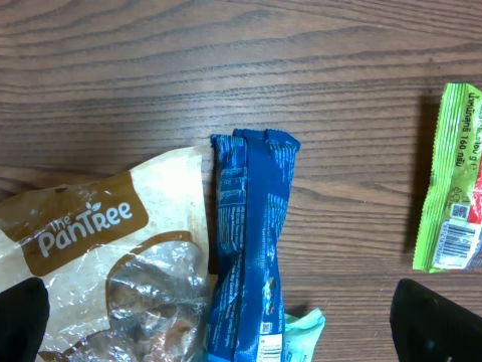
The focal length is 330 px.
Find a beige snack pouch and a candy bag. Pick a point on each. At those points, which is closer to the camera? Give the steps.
Beige snack pouch: at (105, 236), depth ≈ 18.6 cm
Candy bag: at (478, 215), depth ≈ 24.3 cm
Comparison: 18.6 < 24.3
Closer: beige snack pouch
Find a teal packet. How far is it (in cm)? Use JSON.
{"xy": [304, 328], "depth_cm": 23.5}
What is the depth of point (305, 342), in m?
0.229
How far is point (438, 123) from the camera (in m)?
0.246
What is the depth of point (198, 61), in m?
0.226
